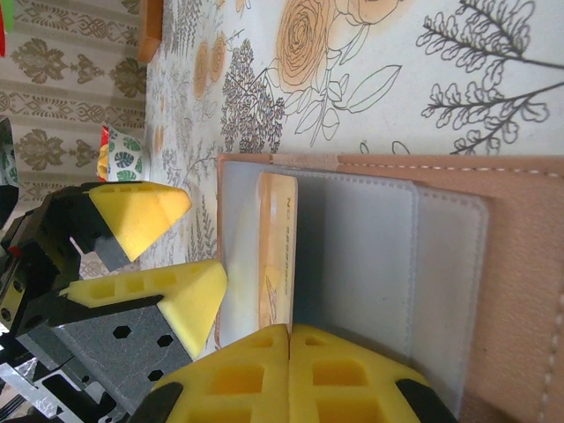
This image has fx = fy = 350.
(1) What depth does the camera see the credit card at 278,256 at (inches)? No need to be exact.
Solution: 4 in
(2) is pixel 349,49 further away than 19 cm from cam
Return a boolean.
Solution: False
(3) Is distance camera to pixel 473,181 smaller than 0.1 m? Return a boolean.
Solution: True
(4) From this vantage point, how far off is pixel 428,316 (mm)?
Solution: 68 mm
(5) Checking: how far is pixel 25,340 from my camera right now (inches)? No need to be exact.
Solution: 5 in
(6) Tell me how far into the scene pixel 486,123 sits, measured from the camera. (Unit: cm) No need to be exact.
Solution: 6 cm
